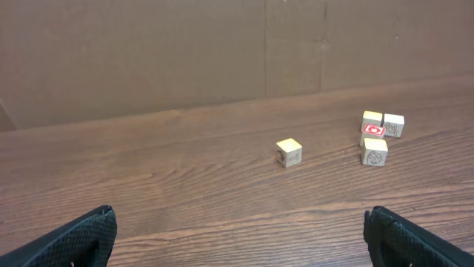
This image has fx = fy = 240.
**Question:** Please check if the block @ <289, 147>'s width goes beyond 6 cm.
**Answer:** Nope.

